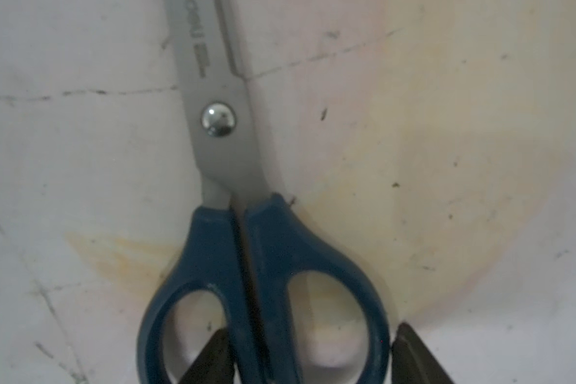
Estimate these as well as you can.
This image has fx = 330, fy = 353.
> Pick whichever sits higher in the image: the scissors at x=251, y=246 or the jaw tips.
the scissors at x=251, y=246
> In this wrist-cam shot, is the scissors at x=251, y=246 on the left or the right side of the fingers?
left
